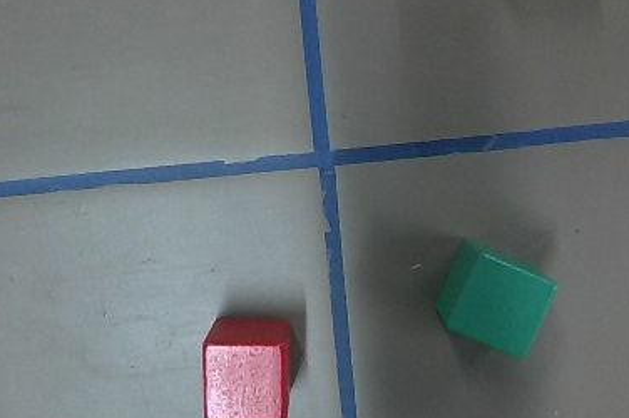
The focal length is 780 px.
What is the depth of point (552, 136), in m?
0.481
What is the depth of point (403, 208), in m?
0.489
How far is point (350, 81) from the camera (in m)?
0.480
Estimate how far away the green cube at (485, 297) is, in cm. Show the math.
Physical size ≈ 6.1 cm
Endpoints: (446, 280), (543, 322)
Size in pixels = √((543 − 446)² + (322 − 280)²) = 106 px
Depth = focal length × physical size ÷ size in pixels = 780 × 6.1 ÷ 106 = 44.9 cm
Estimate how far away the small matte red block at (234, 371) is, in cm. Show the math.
Physical size ≈ 5.0 cm
Endpoints: (204, 371), (290, 371)
Size in pixels = 290 − 204 = 86 px
Depth = focal length × physical size ÷ size in pixels = 780 × 5.0 ÷ 86 = 45.3 cm
